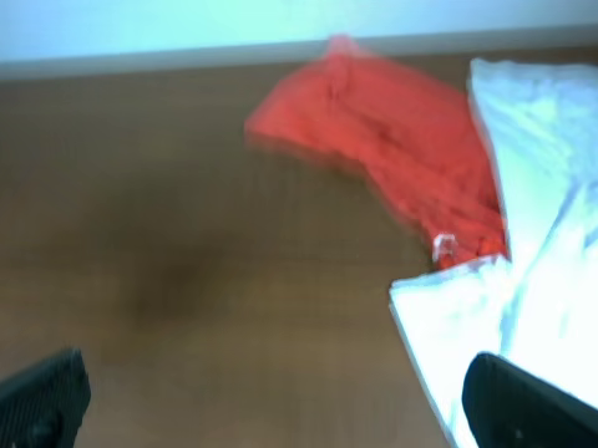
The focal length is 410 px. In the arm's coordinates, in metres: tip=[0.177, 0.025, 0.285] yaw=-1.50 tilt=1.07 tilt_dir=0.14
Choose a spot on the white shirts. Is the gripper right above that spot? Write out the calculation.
White shirts: pixel (566, 212)
Going straight down, the gripper lands: below the image
Gap right in the image ≈ 0.268 m
Gap up in the image ≈ 0.230 m
Image right, in the arm's axes = (cos(yaw), sin(yaw)) = (cos(-1.50), sin(-1.50)) = (0.071, -0.997)
Image up, in the arm's axes = (-sin(yaw), cos(yaw)) = (0.997, 0.071)
Move = gap right × image right + gap up × image up = 0.268 × (0.071, -0.997) + 0.230 × (0.997, 0.071) = (0.248, -0.251) m
Target = tip + move = (0.177, 0.025) + (0.248, -0.251) = (0.425, -0.226) m
Distance to move = √(0.248² + (-0.251)²) = 0.353 m
Lined up (within 0.02 m)? 0.353 ≥ 0.02, so no
